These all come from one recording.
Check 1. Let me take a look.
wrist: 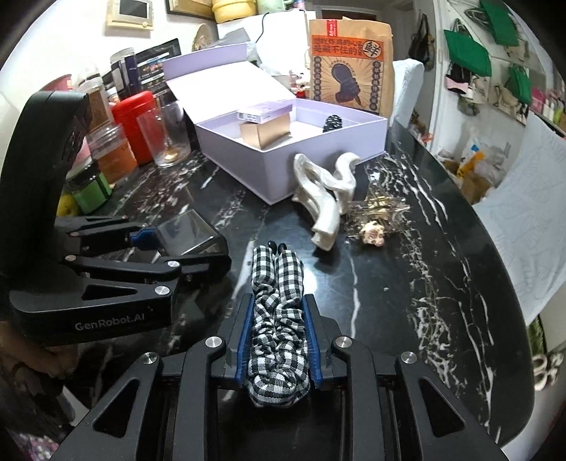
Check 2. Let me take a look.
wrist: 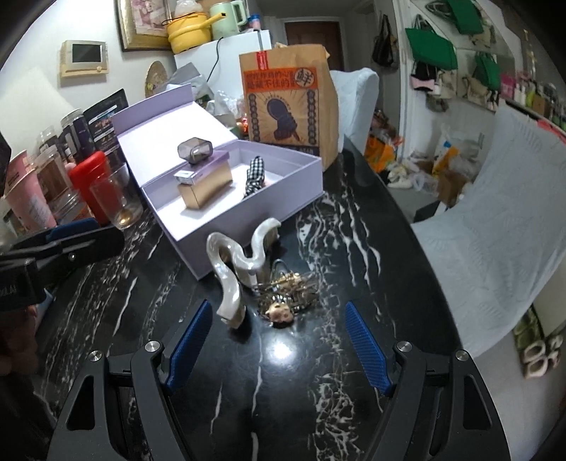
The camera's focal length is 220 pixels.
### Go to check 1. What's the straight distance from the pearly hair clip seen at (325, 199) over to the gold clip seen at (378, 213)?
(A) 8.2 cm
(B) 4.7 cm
B

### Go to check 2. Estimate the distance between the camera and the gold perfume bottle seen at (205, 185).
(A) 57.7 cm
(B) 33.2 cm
B

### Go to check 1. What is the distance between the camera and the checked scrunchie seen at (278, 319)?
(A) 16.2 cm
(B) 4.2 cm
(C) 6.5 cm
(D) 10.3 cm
D

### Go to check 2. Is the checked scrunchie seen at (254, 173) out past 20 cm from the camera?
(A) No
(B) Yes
B

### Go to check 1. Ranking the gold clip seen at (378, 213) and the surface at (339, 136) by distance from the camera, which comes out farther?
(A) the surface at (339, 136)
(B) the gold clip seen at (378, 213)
A

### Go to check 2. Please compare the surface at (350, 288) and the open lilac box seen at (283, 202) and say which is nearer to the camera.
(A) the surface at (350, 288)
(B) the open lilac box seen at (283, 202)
A

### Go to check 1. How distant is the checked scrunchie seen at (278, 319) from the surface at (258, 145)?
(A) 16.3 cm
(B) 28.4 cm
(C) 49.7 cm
B

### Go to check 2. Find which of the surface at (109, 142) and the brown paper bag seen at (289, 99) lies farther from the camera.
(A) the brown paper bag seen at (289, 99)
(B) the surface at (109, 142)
B

